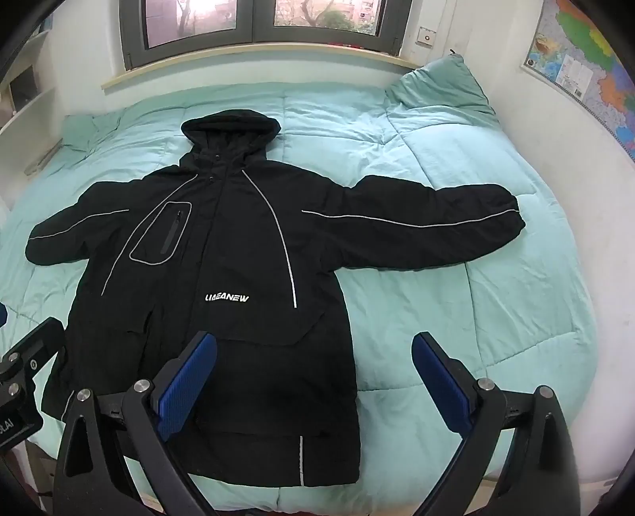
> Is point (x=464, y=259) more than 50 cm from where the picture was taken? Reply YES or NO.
NO
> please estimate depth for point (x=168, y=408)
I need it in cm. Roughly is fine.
6
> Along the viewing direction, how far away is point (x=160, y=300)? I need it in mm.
344
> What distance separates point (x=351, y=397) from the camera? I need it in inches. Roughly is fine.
12
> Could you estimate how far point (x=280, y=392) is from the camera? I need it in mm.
294
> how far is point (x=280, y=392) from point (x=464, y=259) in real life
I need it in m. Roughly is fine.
0.39
